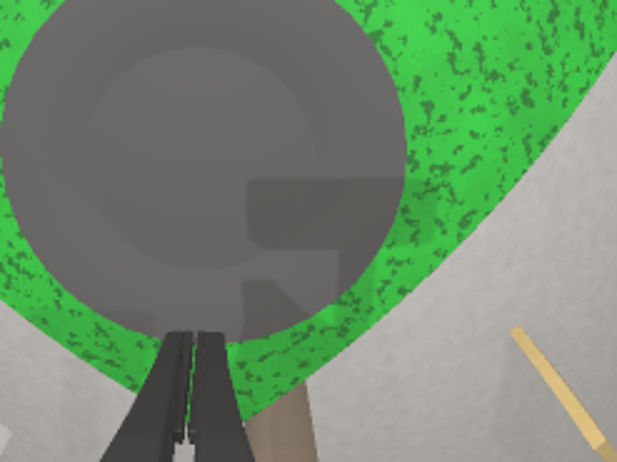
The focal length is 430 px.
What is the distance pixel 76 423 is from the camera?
4.892 feet

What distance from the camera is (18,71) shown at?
0.555 ft

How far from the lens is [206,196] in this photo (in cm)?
22.7

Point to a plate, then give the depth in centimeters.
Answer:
(203,146), 21.5 centimeters

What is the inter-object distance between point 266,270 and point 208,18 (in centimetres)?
14.1

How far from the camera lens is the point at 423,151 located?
0.786 ft

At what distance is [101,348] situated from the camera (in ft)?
0.881

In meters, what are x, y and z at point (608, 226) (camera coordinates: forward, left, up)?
(1.446, -1.195, -0.028)

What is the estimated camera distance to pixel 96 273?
0.752 ft

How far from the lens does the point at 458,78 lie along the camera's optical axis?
224mm

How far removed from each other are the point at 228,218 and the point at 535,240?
56.71 inches

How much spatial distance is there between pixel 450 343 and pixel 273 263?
1.453 metres

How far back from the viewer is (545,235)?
139.6cm

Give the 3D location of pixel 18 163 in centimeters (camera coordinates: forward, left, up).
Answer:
(19.1, 15.3, 3.3)
